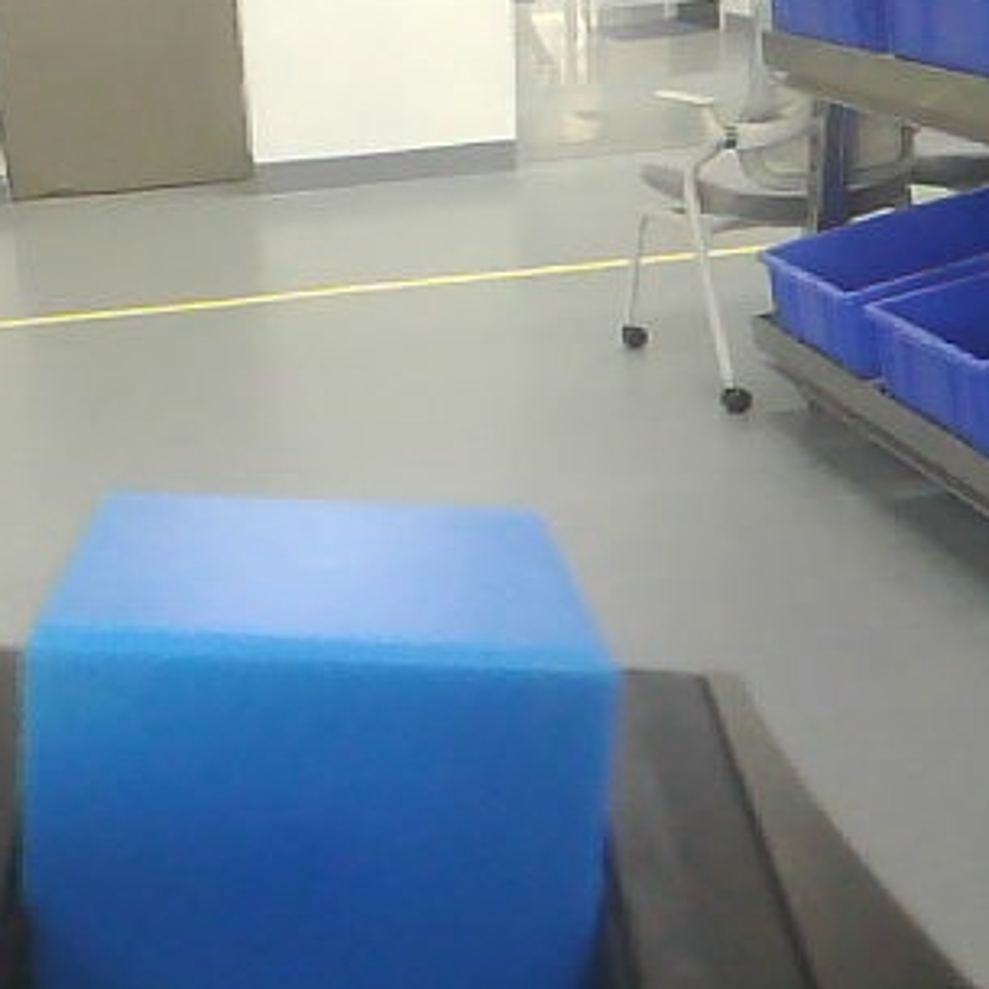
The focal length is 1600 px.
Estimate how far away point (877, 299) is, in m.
2.484
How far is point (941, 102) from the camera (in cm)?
225.8
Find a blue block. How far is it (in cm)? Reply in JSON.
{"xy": [322, 724], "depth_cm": 8.7}
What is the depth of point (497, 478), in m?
2.831
